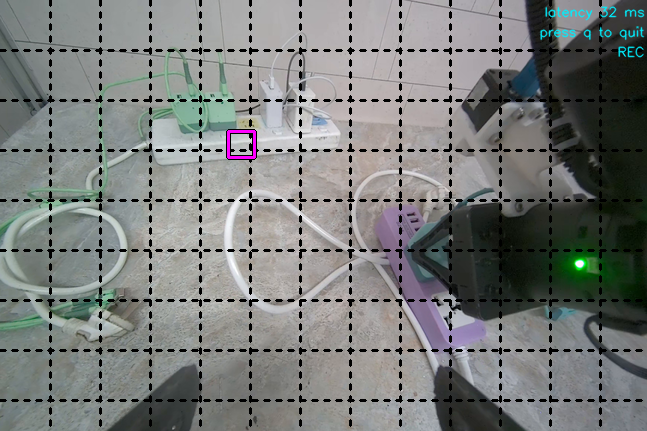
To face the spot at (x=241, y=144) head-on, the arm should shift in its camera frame up.
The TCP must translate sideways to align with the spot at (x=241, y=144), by 112 millimeters left.
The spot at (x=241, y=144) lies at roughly 392 millimeters from the camera.
